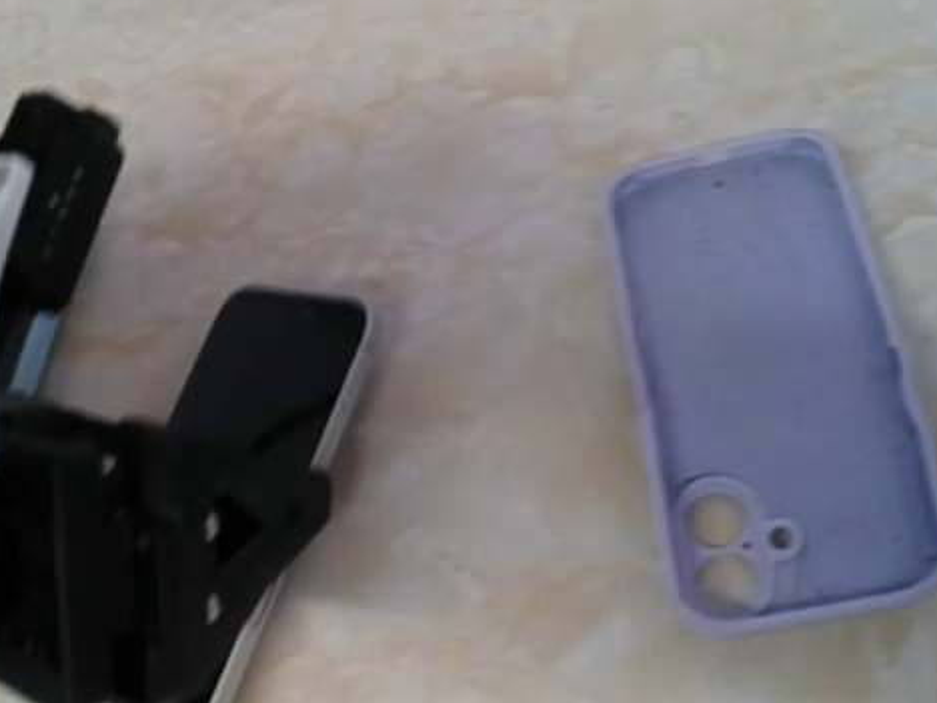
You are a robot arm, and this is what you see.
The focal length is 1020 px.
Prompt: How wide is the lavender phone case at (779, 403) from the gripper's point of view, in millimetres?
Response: 76

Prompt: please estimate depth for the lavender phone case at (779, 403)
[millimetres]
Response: 281

